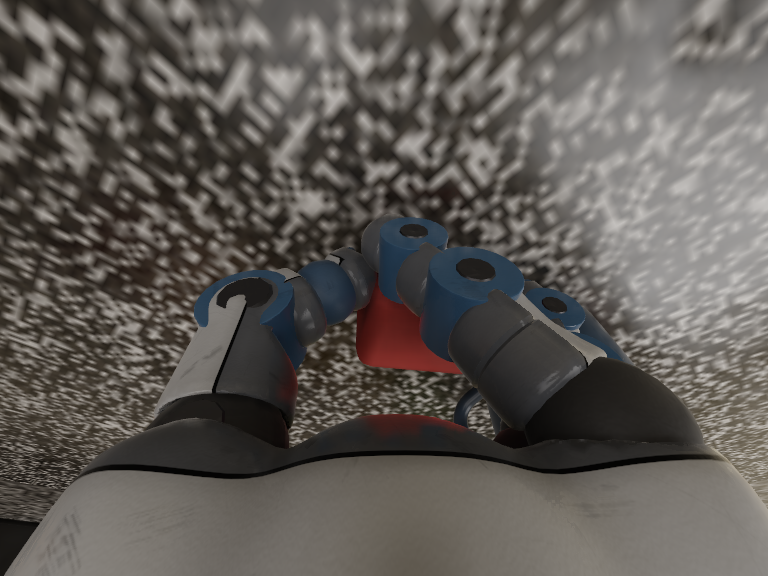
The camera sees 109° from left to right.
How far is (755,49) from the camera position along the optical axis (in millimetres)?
103

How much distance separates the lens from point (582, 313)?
101 millimetres

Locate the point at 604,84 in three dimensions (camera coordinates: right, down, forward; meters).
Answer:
(0.088, -0.081, 0.109)

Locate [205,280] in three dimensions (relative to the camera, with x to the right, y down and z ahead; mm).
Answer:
(-113, -5, 174)

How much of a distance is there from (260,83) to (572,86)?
0.124 metres

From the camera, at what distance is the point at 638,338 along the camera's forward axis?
0.689 ft

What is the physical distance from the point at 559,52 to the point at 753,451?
56.7 centimetres

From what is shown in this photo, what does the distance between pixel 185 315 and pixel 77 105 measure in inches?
4.92

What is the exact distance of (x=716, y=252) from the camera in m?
0.160

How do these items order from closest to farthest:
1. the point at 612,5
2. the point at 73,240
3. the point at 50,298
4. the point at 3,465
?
1. the point at 612,5
2. the point at 73,240
3. the point at 50,298
4. the point at 3,465

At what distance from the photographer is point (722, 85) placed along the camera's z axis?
110mm

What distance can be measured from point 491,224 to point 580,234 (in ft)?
0.168

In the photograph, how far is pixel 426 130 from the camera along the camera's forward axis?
0.393ft

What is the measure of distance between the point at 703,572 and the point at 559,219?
0.149 meters

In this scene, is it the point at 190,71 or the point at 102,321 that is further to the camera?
the point at 102,321

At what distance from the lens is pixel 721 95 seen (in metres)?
0.112

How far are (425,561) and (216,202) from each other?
0.162 metres

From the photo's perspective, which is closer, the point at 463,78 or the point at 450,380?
the point at 463,78

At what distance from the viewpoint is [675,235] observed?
15.3cm

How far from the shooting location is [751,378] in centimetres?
24.5

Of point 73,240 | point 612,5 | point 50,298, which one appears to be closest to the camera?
point 612,5

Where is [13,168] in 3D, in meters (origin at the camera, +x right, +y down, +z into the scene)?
(-0.175, -0.057, 0.130)

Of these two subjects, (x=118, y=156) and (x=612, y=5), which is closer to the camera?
(x=612, y=5)
